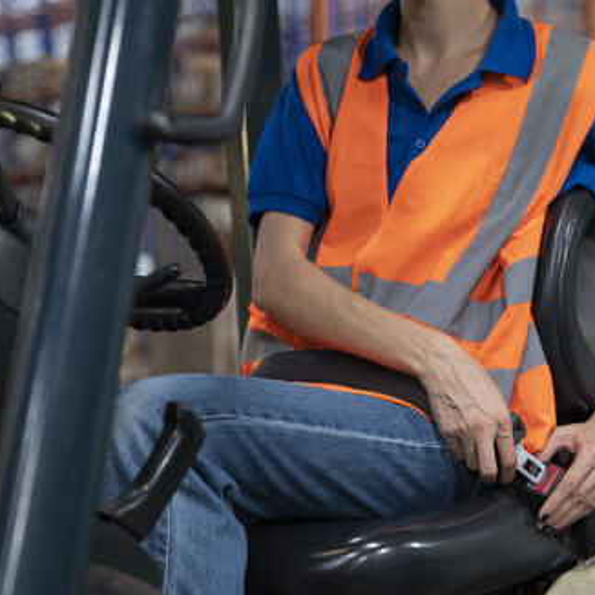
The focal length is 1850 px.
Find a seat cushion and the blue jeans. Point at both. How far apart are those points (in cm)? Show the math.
Seat cushion: at (400, 561), depth ~ 230.3 cm
Blue jeans: at (272, 477), depth ~ 232.3 cm
Difference in the image plane ~ 19.0 cm
Depth difference = 232.3 - 230.3 = 2.0 cm
Distance = sqrt(difference in the image plane**2 + depth difference**2) = sqrt(19.0**2 + 2.0**2) = 19.1 cm
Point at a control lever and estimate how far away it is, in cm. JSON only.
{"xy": [157, 475], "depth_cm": 200.9}
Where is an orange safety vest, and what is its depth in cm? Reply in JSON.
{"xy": [451, 207], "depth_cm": 257.8}
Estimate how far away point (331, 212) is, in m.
2.754
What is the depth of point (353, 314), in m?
2.510
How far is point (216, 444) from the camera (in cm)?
227.9
